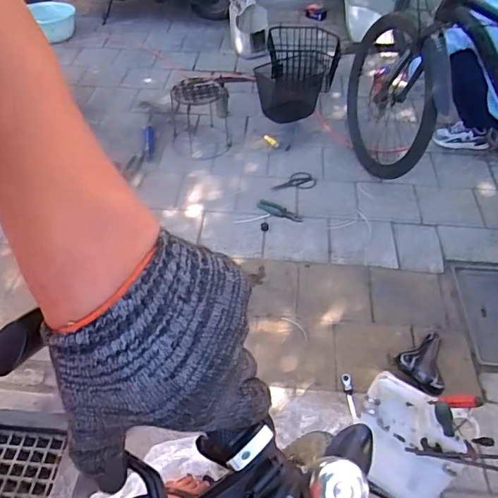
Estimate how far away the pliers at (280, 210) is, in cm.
191.0
